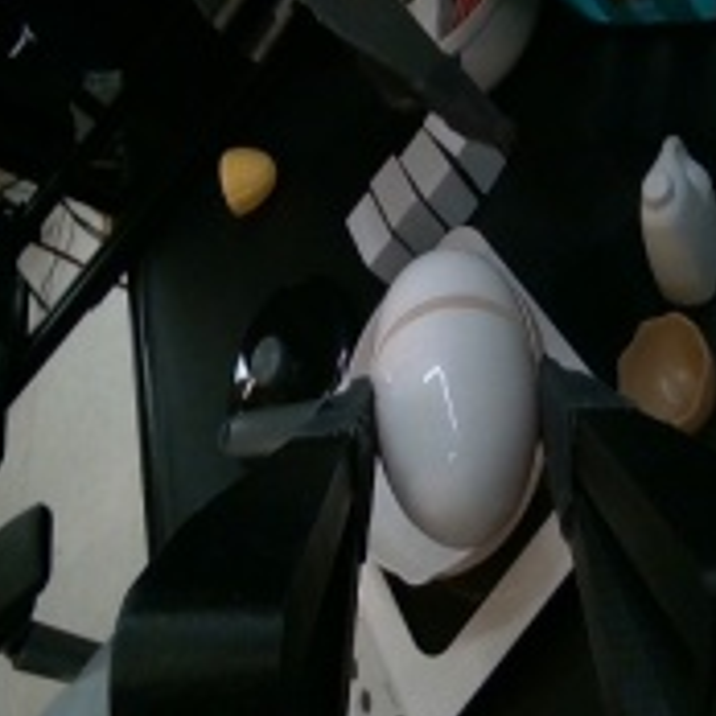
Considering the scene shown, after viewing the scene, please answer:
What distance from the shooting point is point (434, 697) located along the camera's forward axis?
0.987ft

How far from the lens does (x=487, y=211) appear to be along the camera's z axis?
387mm

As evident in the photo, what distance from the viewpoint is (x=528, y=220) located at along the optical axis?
0.36 metres

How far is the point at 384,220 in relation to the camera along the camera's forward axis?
1.306ft

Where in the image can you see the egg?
[462,401]

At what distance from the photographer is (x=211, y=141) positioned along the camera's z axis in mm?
620

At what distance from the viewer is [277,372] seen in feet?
1.45
